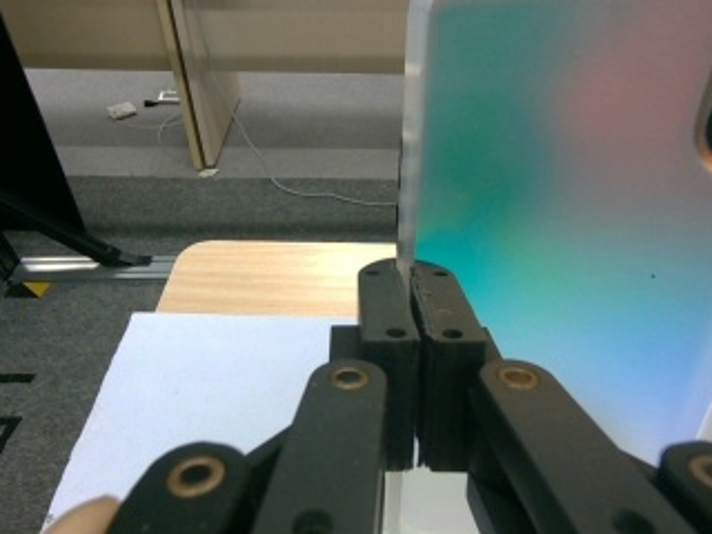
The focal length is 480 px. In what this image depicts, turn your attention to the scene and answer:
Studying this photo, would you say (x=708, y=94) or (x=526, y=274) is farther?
(x=526, y=274)

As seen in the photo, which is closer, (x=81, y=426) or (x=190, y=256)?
(x=190, y=256)

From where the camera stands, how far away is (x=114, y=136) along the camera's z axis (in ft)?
5.572

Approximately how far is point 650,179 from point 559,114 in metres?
0.031

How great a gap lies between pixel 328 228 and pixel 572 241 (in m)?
1.280

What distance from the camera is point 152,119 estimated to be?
179.0 cm

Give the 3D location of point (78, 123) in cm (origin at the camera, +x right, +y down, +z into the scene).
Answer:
(-100.3, -52.1, 174.8)

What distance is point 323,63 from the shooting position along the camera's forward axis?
56.97 inches

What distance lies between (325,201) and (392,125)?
22.76 inches

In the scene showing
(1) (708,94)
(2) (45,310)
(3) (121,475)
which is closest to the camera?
(1) (708,94)

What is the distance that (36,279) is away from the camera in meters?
1.191

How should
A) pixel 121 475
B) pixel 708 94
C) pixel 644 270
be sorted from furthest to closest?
pixel 121 475 > pixel 644 270 > pixel 708 94

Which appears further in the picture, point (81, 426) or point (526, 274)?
point (81, 426)

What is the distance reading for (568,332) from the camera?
0.155 meters

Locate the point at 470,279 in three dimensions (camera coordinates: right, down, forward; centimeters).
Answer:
(3.4, 0.4, 14.3)

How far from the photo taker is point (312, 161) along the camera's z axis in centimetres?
167.0

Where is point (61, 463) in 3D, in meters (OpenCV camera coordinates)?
(-0.535, 0.358, 0.875)

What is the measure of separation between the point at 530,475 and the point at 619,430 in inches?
5.67

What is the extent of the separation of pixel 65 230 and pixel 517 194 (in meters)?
1.239

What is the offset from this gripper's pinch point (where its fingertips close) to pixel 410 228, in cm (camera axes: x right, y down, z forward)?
(0.5, -1.8, 2.2)

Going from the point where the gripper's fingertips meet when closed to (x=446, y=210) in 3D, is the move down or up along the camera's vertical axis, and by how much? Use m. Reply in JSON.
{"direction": "up", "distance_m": 0.023}

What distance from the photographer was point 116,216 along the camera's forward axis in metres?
1.386

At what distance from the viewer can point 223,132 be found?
1.729 m

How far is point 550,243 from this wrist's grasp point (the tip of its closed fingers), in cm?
5.2

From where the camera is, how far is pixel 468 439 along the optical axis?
77 mm

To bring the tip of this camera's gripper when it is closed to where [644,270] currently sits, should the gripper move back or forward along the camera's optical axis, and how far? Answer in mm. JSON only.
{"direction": "forward", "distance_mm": 25}

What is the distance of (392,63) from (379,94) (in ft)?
2.123
